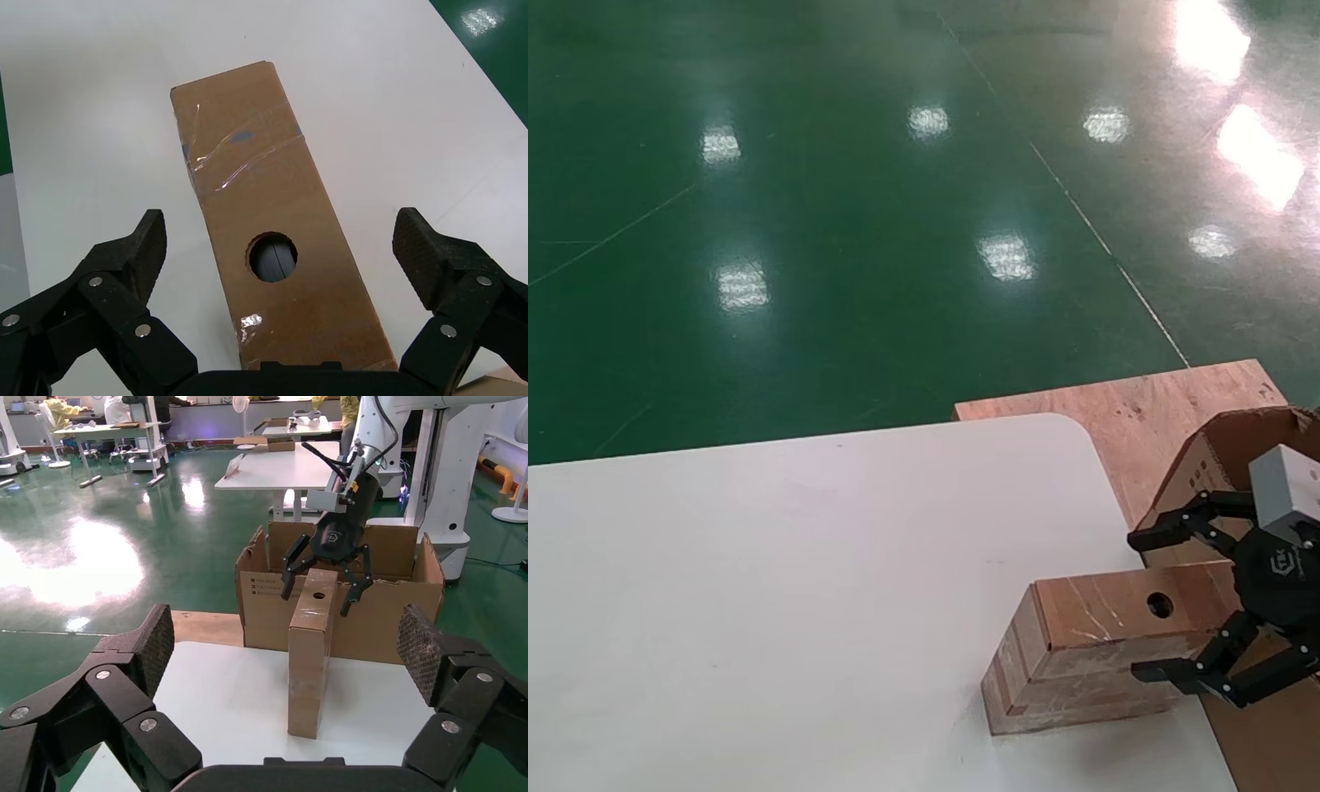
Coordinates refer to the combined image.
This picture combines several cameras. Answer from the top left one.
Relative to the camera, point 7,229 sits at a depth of 81.1 centimeters.
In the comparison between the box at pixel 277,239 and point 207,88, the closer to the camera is the box at pixel 277,239.
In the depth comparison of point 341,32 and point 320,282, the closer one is point 320,282.
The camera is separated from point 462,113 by 45.0 centimeters.
